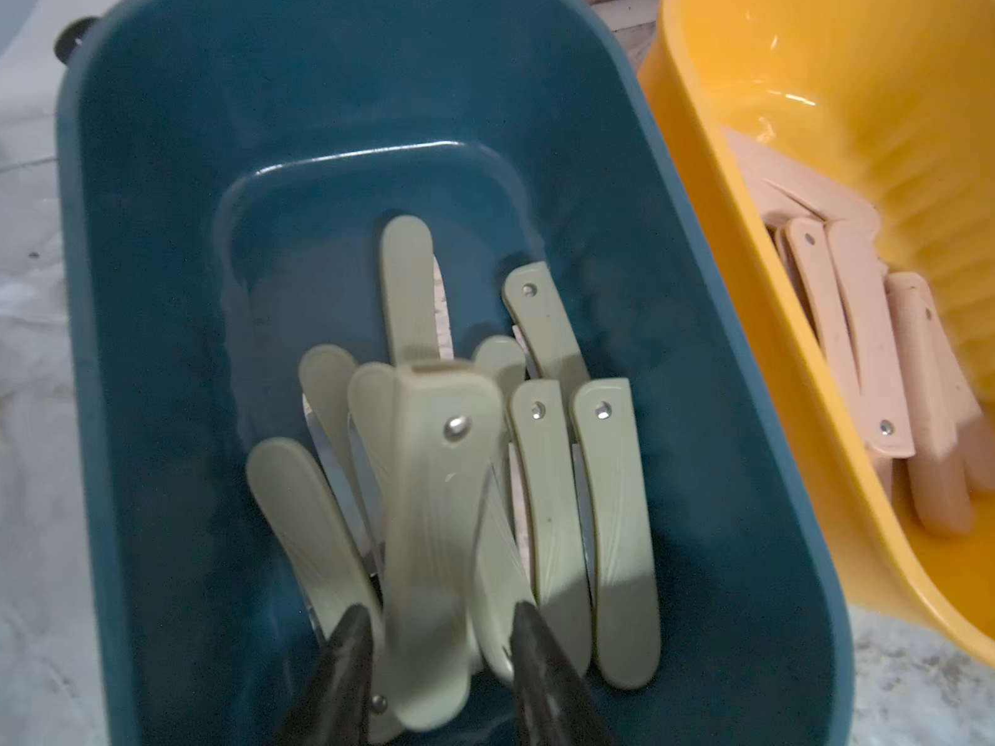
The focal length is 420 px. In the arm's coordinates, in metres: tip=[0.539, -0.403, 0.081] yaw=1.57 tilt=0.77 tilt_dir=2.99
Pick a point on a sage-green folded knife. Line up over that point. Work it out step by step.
Sage-green folded knife: at (437, 504)
Going straight down, the gripper lands at: (437, 612)
Error right in the image ≈ -0.001 m
Error up in the image ≈ 0.024 m
Image right, in the arm's axes = (cos(yaw), sin(yaw)) = (cos(1.57), sin(1.57)) = (0.001, 1.000)
Image up, in the arm's axes = (-sin(yaw), cos(yaw)) = (-1.000, 0.001)
Move = error right × image right + error up × image up = -0.001 × (0.001, 1.000) + 0.024 × (-1.000, 0.001) = (-0.024, -0.001) m
New position = tip + move = (0.539, -0.403) + (-0.024, -0.001) = (0.515, -0.404) m
Distance to move = √((-0.024)² + (-0.001)²) = 0.024 m
Lined up before the move (within 0.02 m)? 0.024 ≥ 0.02, so no
